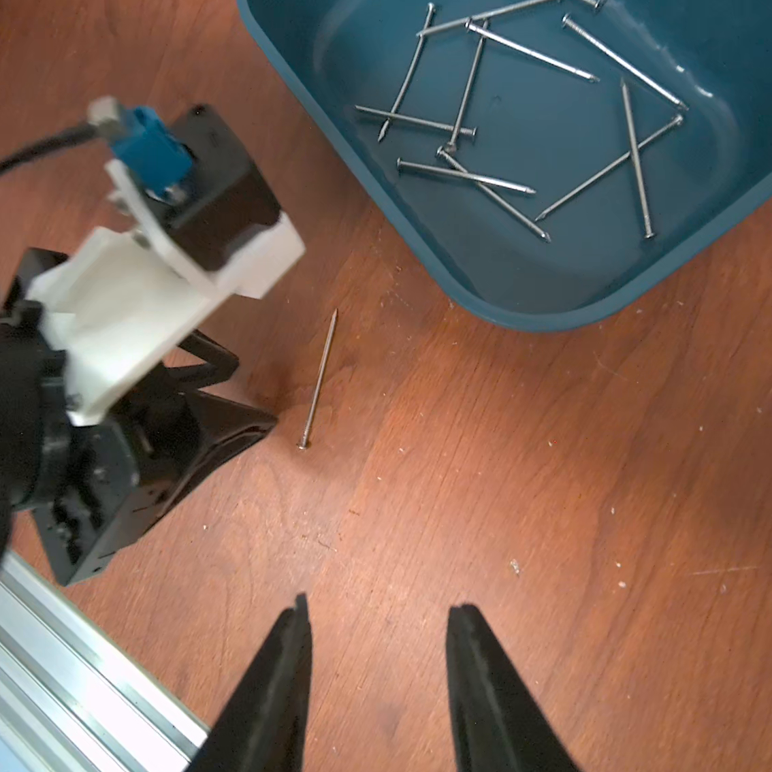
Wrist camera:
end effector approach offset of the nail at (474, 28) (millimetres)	232
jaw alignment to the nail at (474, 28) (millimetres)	right 46 and up 133
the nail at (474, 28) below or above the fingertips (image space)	above
